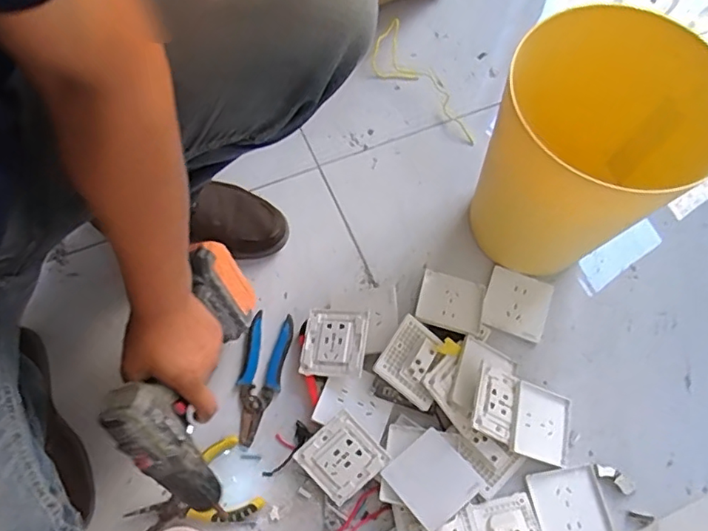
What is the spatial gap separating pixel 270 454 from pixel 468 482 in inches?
9.33

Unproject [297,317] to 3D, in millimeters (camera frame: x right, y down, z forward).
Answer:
(-77, 70, 726)

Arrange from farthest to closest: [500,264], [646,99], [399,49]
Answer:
[399,49] > [500,264] > [646,99]

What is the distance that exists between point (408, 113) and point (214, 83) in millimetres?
491

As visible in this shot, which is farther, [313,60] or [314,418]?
[314,418]

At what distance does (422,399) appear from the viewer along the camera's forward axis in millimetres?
659

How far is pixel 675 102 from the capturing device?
23.16 inches

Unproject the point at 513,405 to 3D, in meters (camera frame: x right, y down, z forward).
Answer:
(0.192, 0.169, 0.661)

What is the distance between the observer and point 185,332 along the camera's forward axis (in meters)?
0.503

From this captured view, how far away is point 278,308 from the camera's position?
0.732m

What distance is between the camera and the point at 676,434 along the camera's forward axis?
2.299 feet

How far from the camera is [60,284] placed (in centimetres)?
72.0

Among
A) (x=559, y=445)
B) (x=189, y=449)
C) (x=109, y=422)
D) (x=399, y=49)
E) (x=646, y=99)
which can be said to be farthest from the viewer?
(x=399, y=49)

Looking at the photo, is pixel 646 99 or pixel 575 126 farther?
pixel 575 126

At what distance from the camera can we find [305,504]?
64.3cm

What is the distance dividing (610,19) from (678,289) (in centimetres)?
38.9

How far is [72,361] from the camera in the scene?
68.0 centimetres

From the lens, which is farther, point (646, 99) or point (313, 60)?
point (646, 99)

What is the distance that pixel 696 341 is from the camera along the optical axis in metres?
0.751

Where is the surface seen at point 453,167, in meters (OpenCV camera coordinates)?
(0.150, -0.148, 0.836)

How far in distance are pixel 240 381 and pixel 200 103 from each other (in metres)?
0.378

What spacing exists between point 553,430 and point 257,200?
1.600ft

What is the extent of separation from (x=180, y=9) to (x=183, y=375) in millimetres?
313
